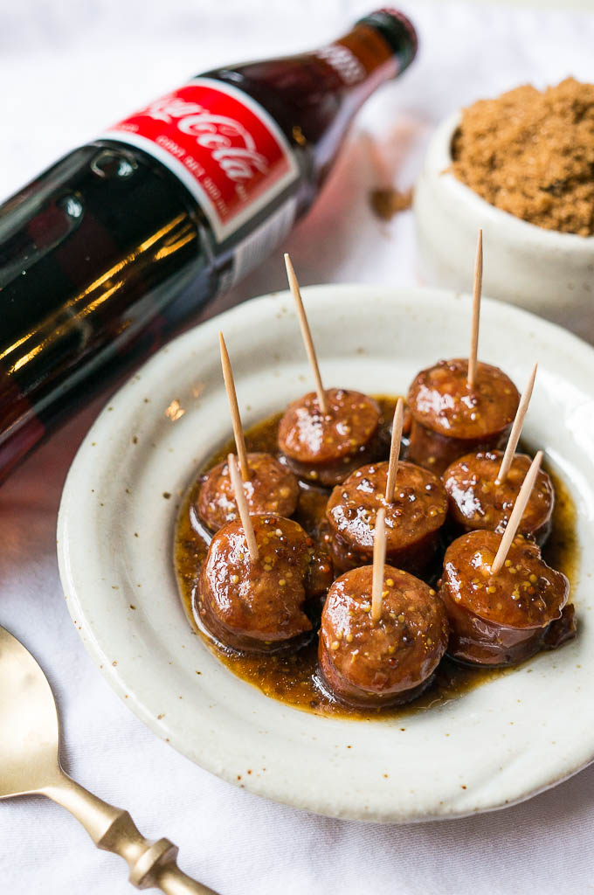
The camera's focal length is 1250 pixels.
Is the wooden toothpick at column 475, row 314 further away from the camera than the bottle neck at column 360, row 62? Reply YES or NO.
NO
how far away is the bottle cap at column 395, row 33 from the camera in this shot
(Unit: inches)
Maybe 19.9 inches.
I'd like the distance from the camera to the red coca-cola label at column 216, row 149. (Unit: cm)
Roughly 42.3 centimetres.
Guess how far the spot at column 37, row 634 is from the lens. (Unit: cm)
Close to 37.7 centimetres.
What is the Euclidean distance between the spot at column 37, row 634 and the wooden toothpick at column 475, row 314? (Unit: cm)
My estimate is 16.3 centimetres.
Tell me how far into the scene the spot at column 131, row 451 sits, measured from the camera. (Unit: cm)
The depth is 38.8 centimetres.
